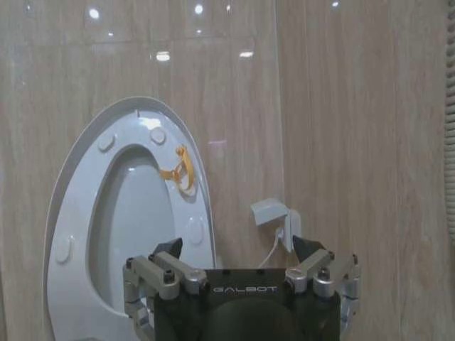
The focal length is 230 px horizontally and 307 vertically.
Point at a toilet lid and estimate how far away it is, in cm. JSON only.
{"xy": [116, 206], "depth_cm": 57.4}
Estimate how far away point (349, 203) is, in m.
0.48
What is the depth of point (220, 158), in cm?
86.9
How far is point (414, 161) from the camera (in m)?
0.33
